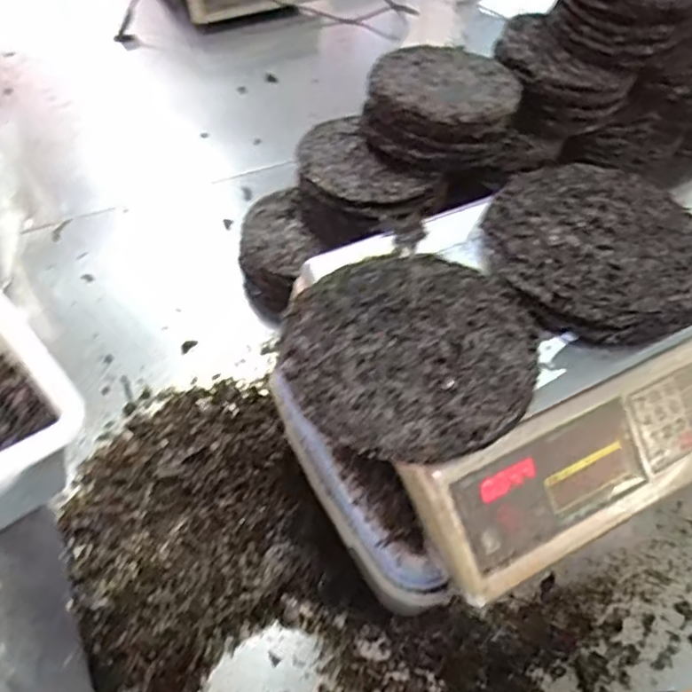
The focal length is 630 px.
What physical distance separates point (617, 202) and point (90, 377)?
0.680m

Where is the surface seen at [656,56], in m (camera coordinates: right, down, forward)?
(0.453, -0.423, 0.920)

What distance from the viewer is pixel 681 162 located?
1196 mm

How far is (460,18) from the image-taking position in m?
1.564

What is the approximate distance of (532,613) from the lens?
67.6 cm

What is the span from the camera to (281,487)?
71.5 cm

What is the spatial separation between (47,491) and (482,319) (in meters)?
0.395

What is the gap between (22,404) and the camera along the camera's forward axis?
0.525m

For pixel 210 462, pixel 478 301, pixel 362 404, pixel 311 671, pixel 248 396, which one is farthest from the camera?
pixel 248 396

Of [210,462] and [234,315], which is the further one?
[234,315]

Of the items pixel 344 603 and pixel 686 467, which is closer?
pixel 686 467

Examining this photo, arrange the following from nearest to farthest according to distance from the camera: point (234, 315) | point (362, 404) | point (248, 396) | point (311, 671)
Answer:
point (362, 404)
point (311, 671)
point (248, 396)
point (234, 315)

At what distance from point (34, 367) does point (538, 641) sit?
22.15 inches

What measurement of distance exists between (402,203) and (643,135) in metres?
0.509

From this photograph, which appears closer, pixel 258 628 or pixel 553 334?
pixel 553 334

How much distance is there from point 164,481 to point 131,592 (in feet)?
0.424

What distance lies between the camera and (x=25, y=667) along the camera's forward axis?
49.9 centimetres

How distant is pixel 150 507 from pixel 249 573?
0.151 m

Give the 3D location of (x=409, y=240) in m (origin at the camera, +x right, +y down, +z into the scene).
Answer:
(0.060, -0.099, 0.594)

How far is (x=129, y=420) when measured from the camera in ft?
2.644

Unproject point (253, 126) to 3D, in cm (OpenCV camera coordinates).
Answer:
(-18.0, -42.5, 121.9)

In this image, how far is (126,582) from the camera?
0.673m

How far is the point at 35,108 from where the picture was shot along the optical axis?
4.108 ft
